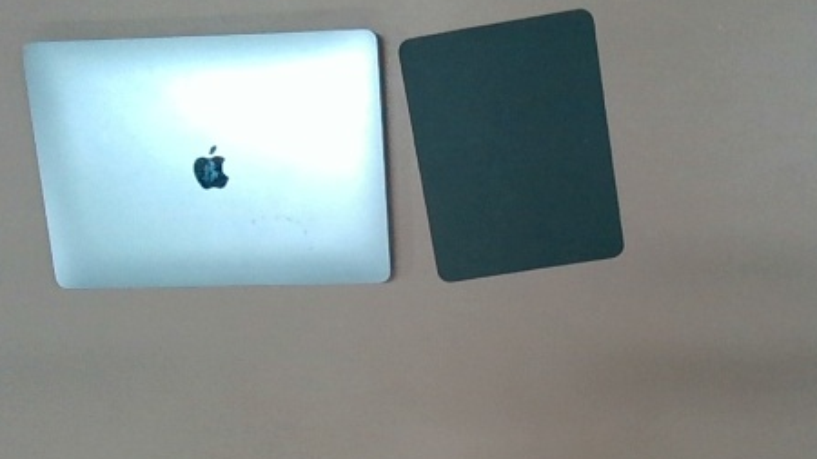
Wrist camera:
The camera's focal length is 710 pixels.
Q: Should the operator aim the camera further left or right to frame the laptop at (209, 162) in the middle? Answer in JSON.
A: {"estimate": "left"}
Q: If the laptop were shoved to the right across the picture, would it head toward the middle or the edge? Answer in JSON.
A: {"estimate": "the middle"}
